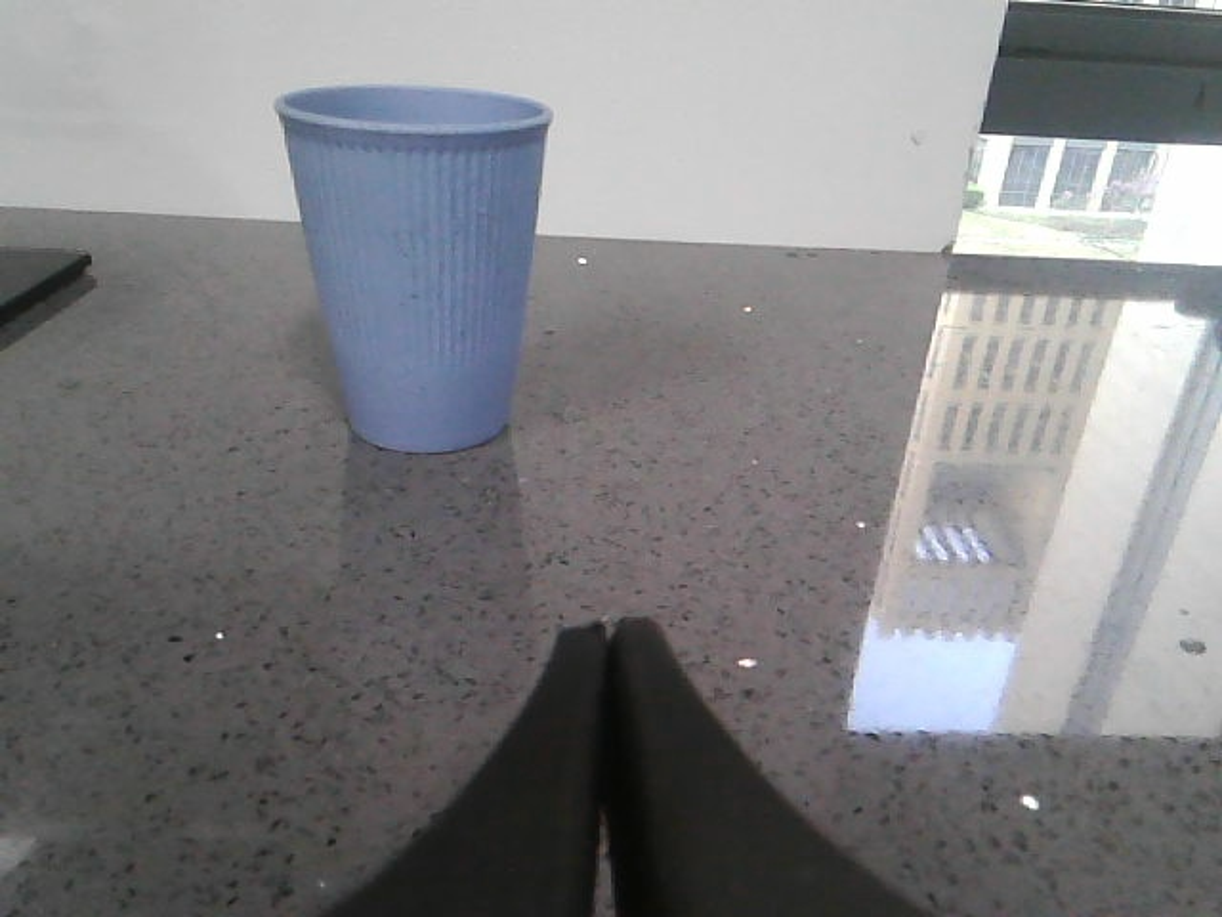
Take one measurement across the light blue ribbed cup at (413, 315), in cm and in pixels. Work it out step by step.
Real span ~ 12.6 cm
Endpoints: (413, 86), (413, 451)
Span in the image = 451 - 86 = 365 px
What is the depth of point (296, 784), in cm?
18.8
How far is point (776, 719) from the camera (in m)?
0.213
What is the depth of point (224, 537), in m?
0.262
